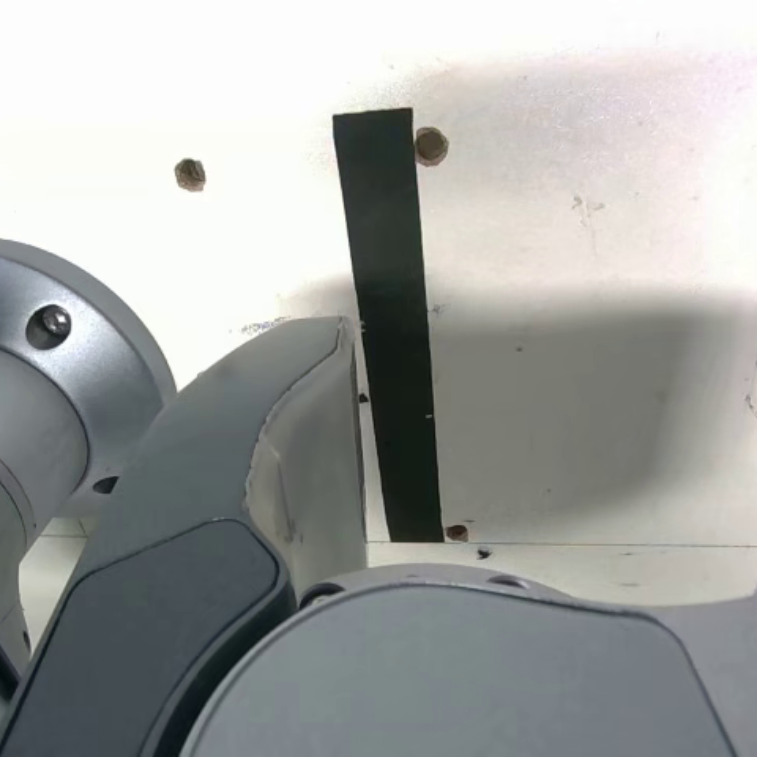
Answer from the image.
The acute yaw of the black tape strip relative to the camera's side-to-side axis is 84°.
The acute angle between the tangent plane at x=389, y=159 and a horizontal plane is 1°.
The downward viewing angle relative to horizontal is 58°.
